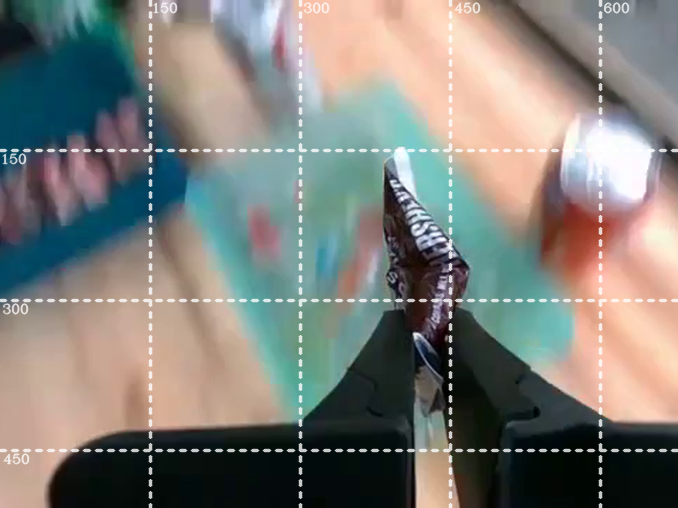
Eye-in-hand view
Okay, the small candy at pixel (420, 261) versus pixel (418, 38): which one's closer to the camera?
the small candy at pixel (420, 261)
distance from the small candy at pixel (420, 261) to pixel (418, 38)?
42.6 centimetres
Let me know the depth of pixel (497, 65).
43.0 centimetres
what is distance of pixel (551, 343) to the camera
32.7 centimetres
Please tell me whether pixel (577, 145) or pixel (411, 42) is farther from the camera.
pixel (411, 42)
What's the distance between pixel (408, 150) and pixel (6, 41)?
47.3 centimetres
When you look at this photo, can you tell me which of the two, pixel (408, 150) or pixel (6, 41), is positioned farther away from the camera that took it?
pixel (6, 41)
